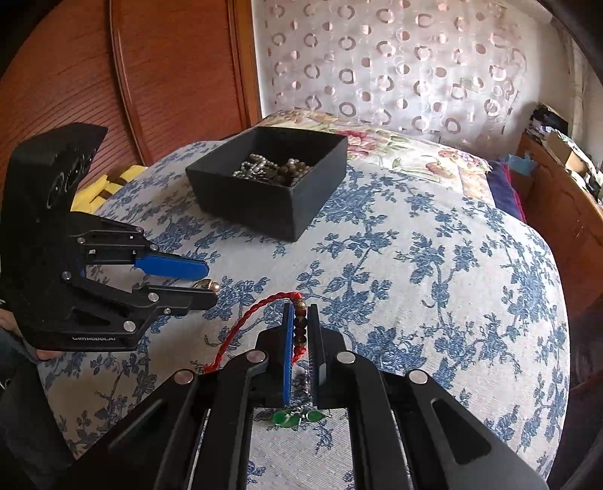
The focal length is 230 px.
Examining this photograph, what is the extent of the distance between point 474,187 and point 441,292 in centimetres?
94.1

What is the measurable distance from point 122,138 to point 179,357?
38.19 inches

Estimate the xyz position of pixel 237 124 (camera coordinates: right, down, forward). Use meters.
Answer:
(-0.378, -0.781, 1.210)

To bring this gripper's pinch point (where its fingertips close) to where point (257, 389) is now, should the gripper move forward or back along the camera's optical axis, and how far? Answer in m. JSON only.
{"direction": "back", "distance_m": 0.059}

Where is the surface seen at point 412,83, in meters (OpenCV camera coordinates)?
(0.902, -1.375, 1.327)

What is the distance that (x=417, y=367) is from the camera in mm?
125

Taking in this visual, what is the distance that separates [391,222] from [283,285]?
0.122 metres

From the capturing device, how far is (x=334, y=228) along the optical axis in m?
0.215

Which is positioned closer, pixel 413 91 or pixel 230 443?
pixel 230 443

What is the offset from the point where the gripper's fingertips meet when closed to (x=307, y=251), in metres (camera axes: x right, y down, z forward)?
(0.005, -0.039, 0.068)

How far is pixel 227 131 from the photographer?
3.799 feet

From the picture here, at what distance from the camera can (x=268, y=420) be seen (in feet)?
0.364

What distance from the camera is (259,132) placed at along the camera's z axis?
274mm

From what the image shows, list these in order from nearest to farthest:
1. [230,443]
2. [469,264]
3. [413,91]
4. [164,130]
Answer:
[230,443]
[469,264]
[164,130]
[413,91]

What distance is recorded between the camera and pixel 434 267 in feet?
0.581

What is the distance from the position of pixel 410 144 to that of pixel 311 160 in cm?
106.2

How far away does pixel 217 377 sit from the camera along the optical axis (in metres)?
0.073

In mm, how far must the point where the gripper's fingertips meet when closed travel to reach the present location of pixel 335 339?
38

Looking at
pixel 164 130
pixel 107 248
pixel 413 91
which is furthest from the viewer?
pixel 413 91

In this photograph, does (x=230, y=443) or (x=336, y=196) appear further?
(x=336, y=196)

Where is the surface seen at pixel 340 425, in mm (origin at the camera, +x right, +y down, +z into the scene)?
(24, 99, 107)

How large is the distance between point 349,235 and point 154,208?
0.251 metres

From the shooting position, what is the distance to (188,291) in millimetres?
141

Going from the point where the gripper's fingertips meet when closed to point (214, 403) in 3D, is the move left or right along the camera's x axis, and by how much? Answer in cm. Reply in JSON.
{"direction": "left", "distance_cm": 2.7}

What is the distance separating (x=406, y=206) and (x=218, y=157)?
0.218 metres

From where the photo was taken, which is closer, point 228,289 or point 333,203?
point 228,289

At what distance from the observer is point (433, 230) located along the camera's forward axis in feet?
0.678
